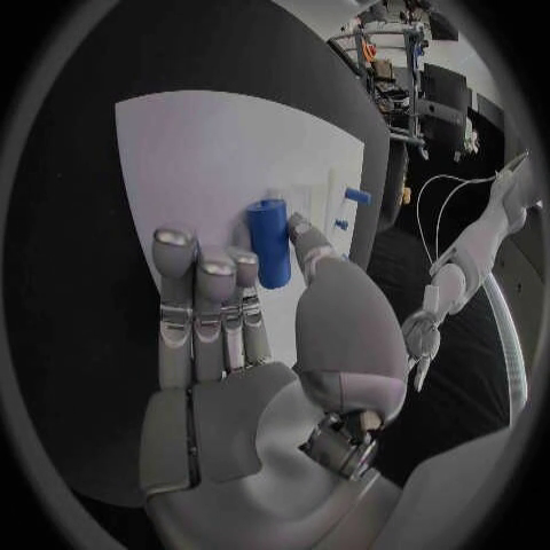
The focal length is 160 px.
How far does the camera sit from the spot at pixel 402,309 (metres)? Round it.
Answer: 1.02 m
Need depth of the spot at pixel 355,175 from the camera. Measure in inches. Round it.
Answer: 10 in
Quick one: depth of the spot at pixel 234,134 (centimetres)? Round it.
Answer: 10 cm
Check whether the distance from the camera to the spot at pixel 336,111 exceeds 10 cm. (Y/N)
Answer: Y
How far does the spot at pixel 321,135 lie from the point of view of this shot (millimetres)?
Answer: 155 mm
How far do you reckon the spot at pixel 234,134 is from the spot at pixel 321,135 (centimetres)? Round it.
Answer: 12 cm
